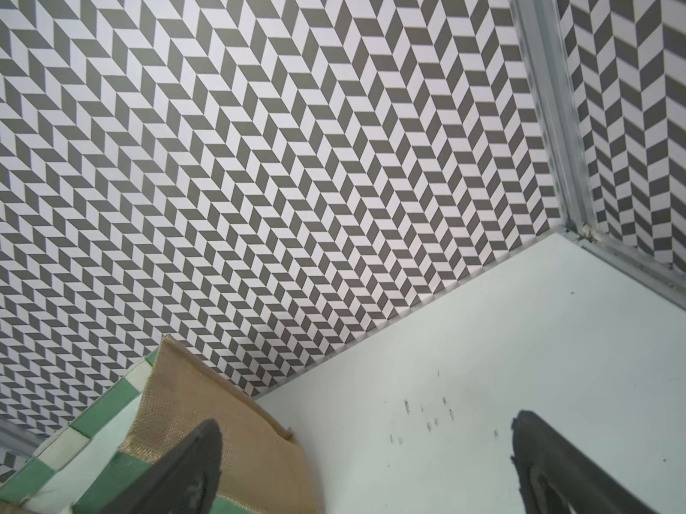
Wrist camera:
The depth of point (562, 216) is 45.4 cm.
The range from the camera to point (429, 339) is 44.9 cm.
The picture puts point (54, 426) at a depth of 61.6 cm.
